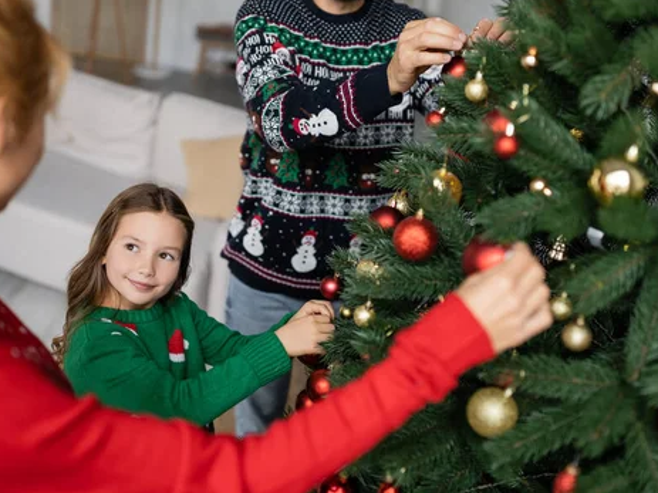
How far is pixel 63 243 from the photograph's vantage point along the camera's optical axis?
10.4ft

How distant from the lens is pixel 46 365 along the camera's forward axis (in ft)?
2.48

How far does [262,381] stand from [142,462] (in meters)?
0.55

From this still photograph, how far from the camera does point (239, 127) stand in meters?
3.33

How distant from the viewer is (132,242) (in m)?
1.31

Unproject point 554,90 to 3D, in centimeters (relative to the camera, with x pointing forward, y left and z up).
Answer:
(89, -25, 17)

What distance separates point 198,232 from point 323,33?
1812mm

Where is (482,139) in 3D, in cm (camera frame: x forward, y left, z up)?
(80, -15, 11)

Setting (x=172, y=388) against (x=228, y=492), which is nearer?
(x=228, y=492)

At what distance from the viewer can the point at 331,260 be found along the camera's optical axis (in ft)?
3.79

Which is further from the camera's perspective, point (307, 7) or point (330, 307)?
point (307, 7)

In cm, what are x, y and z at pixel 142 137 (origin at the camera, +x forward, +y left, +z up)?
(358, 84, 49)

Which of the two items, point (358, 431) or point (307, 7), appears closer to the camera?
point (358, 431)

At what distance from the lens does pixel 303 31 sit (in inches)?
55.8

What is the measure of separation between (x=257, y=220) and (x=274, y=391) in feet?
1.32

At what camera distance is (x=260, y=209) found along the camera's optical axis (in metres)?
1.50

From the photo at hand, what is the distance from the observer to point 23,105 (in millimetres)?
655

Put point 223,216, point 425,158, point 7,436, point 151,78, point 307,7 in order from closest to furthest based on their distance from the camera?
point 7,436, point 425,158, point 307,7, point 223,216, point 151,78

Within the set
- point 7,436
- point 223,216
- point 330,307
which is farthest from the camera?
point 223,216

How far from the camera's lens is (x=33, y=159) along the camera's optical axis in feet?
2.37

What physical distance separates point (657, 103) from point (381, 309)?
1.33 ft

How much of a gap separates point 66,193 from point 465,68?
8.87ft

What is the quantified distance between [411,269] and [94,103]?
3.09m
